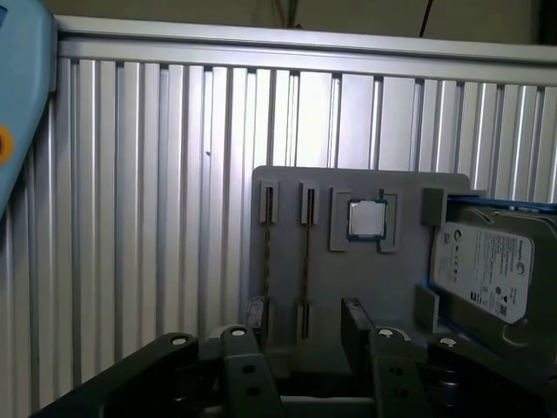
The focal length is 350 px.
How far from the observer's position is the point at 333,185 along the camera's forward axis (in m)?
0.32

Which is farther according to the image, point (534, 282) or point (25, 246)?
point (25, 246)

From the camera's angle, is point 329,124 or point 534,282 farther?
point 329,124

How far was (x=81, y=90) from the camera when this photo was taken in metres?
0.31

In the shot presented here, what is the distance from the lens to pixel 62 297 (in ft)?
1.07

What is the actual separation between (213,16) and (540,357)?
38.3 centimetres

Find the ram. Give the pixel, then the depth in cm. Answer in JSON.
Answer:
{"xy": [305, 260], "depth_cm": 32.0}

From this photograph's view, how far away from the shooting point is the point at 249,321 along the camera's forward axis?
12.7cm

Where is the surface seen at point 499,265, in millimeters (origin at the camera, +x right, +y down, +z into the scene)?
(151, 36, 233)

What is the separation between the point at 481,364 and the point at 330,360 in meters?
0.26

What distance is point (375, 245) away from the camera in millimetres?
324

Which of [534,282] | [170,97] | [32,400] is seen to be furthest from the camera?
[32,400]

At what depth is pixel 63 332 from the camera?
329mm

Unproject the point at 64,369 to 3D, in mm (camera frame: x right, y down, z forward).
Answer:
(-209, 153, 332)

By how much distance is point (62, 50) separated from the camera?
30.4 cm

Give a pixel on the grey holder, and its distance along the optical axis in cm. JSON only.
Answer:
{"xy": [404, 260], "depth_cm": 32.7}

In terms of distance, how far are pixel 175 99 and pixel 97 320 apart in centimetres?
22.2

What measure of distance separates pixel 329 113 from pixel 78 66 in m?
0.23

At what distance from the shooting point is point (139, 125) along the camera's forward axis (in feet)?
1.03
